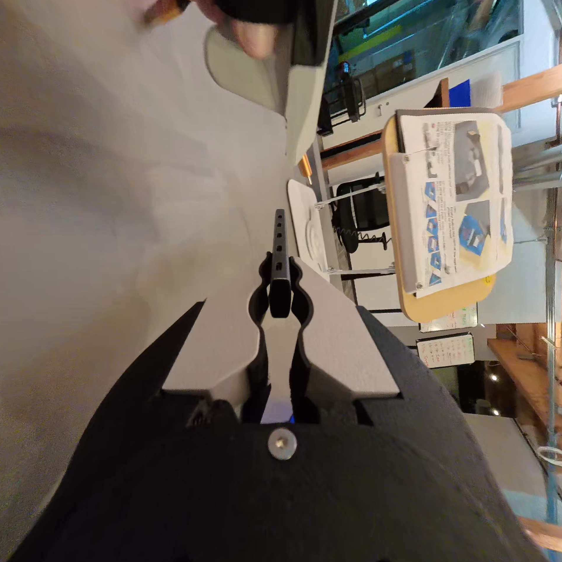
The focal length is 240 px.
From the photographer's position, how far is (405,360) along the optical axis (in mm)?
72

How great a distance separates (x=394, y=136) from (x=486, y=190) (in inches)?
8.39

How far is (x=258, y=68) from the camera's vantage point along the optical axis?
11.6 cm

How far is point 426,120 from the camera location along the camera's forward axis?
0.37 m

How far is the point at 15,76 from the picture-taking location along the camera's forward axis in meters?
0.11

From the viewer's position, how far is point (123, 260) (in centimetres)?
14.3

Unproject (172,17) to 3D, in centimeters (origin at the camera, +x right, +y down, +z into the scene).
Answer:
(-8.9, -21.6, 19.4)

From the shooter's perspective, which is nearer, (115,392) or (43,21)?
(115,392)

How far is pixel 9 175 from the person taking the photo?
103 mm

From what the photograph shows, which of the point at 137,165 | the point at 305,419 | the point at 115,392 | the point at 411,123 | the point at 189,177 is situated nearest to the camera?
the point at 115,392

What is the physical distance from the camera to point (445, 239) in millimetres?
408

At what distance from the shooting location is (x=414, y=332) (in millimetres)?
4726

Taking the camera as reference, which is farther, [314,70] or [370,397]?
[314,70]

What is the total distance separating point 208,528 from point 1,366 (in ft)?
0.38

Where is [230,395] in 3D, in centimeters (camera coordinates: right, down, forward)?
(-1.4, 3.2, 6.7)

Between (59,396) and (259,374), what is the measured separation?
10.5cm

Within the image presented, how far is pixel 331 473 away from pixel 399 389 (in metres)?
0.03

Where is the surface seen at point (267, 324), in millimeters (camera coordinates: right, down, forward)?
(-16, 54, 289)

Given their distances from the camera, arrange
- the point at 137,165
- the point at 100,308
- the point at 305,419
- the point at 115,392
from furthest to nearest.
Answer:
the point at 305,419 → the point at 137,165 → the point at 100,308 → the point at 115,392

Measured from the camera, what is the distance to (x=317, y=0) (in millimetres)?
89

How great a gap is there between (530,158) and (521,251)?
1454 mm

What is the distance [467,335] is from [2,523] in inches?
75.20

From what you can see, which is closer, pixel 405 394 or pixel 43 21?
pixel 405 394
